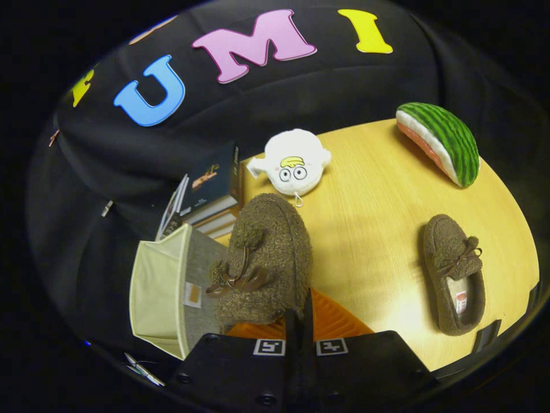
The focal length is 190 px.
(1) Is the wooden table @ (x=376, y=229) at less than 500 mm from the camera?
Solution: yes
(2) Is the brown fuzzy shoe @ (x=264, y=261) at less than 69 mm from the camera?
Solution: no
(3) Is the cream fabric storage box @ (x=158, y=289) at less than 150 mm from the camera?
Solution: no
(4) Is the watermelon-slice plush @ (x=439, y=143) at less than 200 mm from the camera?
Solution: no
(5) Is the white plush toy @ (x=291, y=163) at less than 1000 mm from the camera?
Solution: yes
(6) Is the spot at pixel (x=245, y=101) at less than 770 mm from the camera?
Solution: yes
